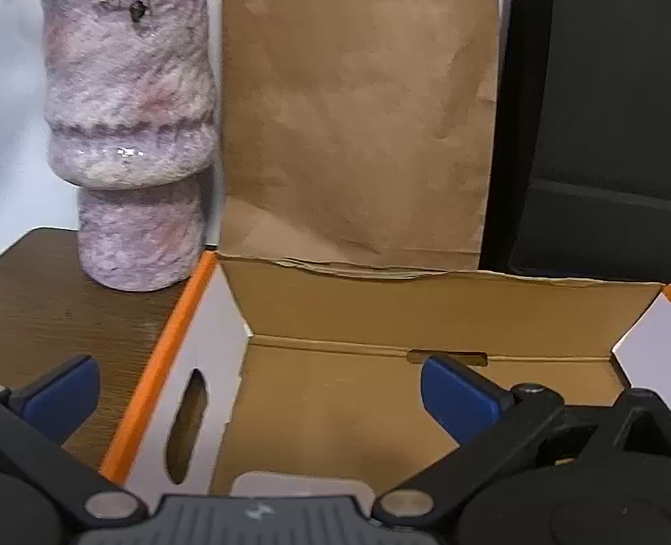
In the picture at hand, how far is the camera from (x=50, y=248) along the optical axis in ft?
1.398

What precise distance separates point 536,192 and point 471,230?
0.069 meters

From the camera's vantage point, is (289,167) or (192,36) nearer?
(192,36)

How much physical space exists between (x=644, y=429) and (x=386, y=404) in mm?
229

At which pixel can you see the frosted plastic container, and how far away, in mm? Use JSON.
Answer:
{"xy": [299, 483], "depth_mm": 208}

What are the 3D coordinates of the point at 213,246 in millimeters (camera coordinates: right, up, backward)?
(-113, 24, -456)

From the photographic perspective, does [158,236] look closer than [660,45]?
No

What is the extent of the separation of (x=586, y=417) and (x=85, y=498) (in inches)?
3.64

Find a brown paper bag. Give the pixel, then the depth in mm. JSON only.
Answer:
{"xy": [359, 108], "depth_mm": 343}

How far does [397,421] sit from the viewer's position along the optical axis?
0.978ft

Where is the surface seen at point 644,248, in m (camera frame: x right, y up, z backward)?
(0.233, 0.013, -0.327)

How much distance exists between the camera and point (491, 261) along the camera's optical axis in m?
0.377

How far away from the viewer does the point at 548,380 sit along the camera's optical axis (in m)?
0.335

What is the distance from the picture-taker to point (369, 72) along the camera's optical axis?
333 mm

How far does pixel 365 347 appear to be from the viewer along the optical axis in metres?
0.347

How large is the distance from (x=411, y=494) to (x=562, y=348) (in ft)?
1.067

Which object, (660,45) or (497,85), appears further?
(497,85)

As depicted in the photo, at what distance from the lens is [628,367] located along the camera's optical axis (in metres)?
0.329

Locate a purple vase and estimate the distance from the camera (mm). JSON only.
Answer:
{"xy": [130, 128], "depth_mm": 303}

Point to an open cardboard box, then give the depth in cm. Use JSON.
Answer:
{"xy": [461, 304], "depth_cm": 32.9}

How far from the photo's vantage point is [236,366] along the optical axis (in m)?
0.308
